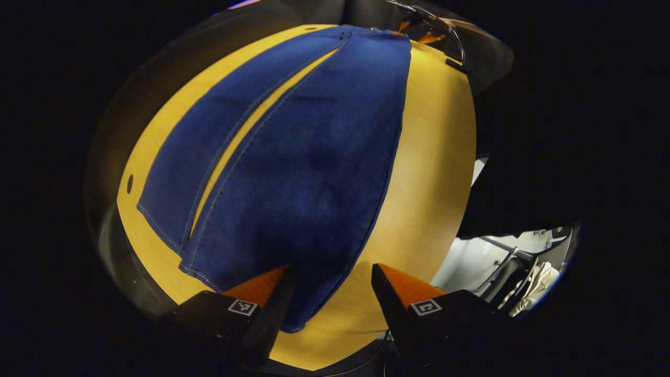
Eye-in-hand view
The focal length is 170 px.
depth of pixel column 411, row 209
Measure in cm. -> approximately 16.0 cm
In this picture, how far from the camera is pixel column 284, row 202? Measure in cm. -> approximately 15.0 cm
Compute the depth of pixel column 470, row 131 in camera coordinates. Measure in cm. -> approximately 17.3 cm
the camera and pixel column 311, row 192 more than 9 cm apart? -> yes
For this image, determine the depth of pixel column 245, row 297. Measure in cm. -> approximately 7.4 cm
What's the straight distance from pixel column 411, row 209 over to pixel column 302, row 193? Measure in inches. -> approximately 4.4 in
